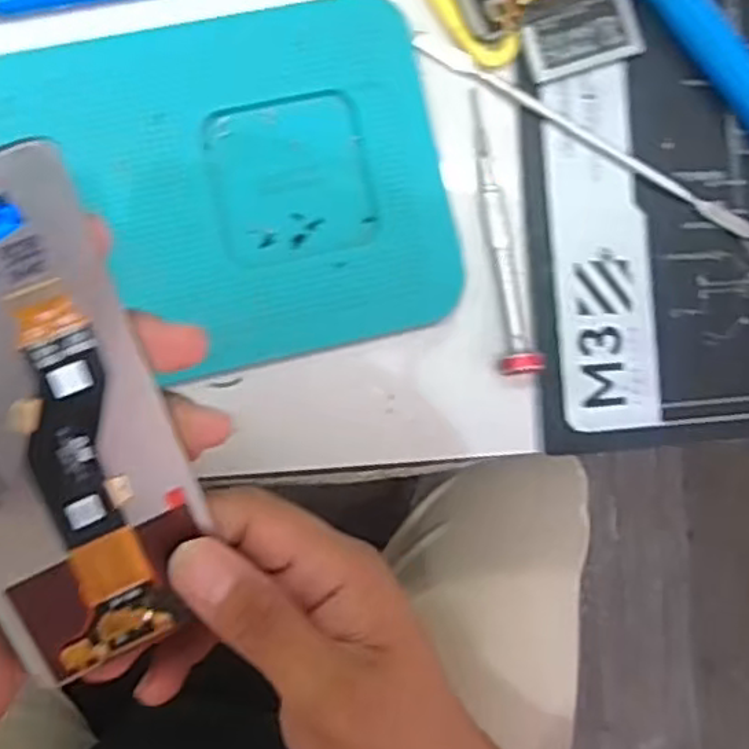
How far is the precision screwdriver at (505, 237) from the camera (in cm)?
34.9
